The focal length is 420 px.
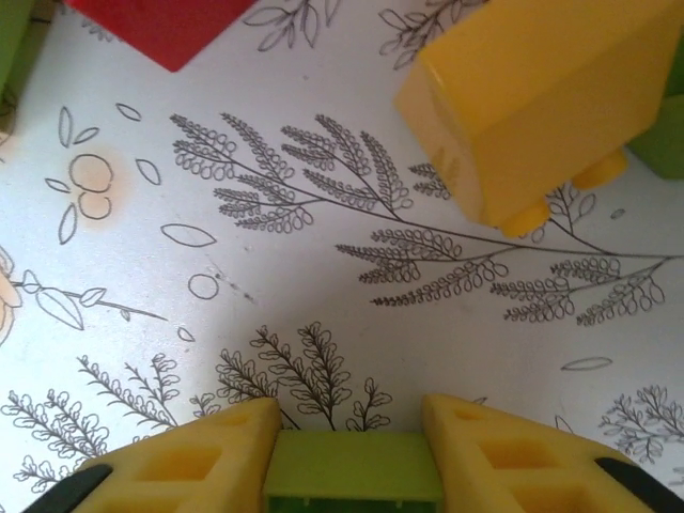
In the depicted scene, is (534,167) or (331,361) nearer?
(534,167)

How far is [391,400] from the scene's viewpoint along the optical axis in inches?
3.66

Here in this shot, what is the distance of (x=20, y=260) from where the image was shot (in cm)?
8.8

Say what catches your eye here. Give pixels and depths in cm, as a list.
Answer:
- lime green brick (353,487): 7.5 cm
- orange brick (557,97): 5.4 cm
- red brick (161,21): 6.8 cm

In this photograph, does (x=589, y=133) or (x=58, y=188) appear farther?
(x=58, y=188)

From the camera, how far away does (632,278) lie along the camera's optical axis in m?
0.088

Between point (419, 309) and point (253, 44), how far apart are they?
0.063 meters

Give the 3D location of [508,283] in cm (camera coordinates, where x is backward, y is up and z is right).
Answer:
(-8.8, -0.6, 3.5)

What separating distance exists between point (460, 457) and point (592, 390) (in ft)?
0.148

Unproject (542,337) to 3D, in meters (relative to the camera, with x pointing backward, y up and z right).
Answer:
(-0.090, -0.018, 0.043)

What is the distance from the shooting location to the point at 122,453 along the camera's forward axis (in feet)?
0.217

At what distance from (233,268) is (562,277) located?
0.070m

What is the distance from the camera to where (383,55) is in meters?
0.081

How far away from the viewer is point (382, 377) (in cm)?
9.2

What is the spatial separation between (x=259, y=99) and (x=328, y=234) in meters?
0.030

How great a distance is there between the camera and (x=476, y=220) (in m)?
0.077

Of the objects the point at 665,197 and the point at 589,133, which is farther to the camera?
the point at 665,197

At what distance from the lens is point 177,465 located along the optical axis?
7.1 cm
